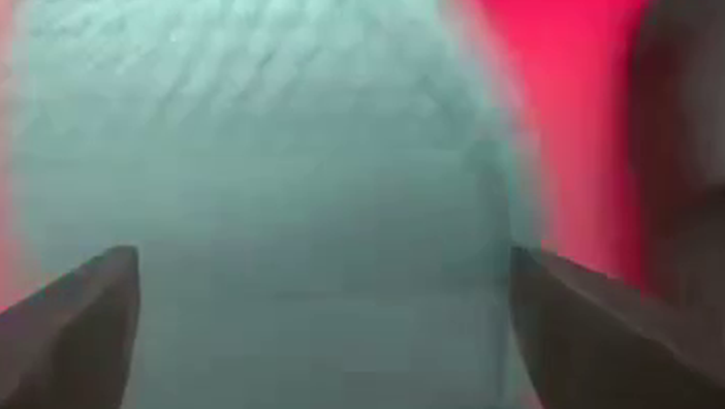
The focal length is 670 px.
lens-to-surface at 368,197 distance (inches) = 5
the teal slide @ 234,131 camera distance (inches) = 4
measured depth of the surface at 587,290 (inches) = 4
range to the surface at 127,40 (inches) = 4
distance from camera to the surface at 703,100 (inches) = 9
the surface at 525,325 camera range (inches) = 4
